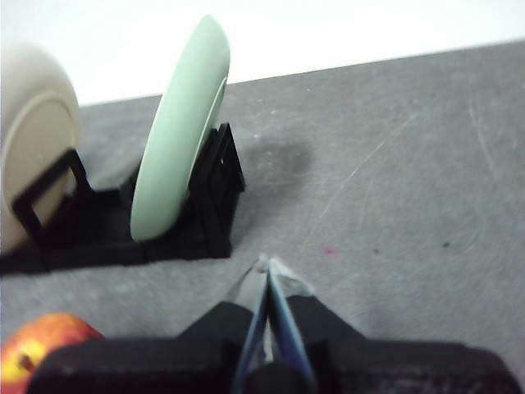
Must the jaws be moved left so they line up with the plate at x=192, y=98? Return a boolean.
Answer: true
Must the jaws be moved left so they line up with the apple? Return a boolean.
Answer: true
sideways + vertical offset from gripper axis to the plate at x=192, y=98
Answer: left 50 mm, up 44 mm
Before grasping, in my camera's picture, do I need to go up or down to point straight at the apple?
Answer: down
